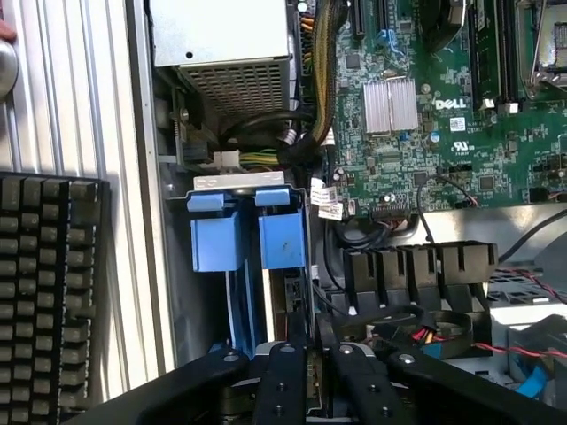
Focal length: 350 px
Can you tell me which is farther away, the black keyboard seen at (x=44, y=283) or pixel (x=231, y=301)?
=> The black keyboard seen at (x=44, y=283).
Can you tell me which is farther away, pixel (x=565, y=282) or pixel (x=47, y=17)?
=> Pixel (x=47, y=17).
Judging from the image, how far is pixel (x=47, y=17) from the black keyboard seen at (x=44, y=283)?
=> 0.252 meters.
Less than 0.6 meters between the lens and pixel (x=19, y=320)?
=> Yes.
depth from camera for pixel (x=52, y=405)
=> 0.307 meters.
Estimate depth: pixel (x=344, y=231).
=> 0.310 meters.
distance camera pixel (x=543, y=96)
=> 0.302 meters.
